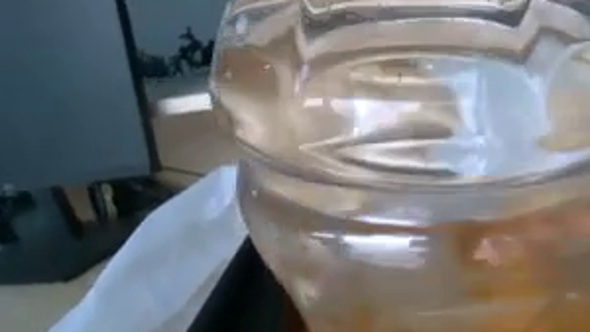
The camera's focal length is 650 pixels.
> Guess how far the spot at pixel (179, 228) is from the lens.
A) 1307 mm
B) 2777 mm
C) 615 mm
C)
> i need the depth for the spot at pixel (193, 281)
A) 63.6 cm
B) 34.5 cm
A)
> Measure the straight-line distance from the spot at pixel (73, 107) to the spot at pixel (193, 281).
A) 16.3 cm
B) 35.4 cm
B)
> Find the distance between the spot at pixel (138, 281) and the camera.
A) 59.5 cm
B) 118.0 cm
A)
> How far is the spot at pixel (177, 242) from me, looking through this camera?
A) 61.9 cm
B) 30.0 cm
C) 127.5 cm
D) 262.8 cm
A)
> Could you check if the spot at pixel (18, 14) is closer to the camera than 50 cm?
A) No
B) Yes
A)
